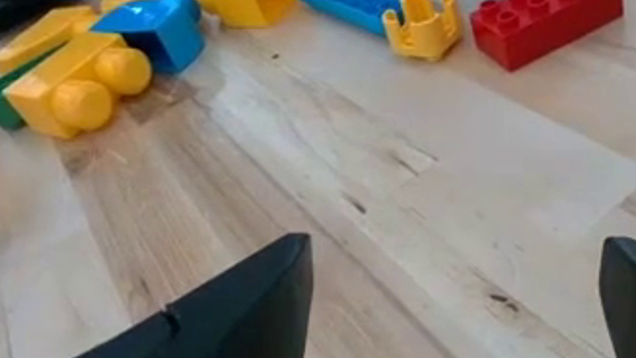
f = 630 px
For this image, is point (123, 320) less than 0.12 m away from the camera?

Nope.

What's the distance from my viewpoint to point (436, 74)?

0.298 m.

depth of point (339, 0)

0.369 m.

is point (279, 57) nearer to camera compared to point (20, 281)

Nope.

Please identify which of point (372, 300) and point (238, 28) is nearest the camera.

Point (372, 300).

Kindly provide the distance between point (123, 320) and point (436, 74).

0.171 m.

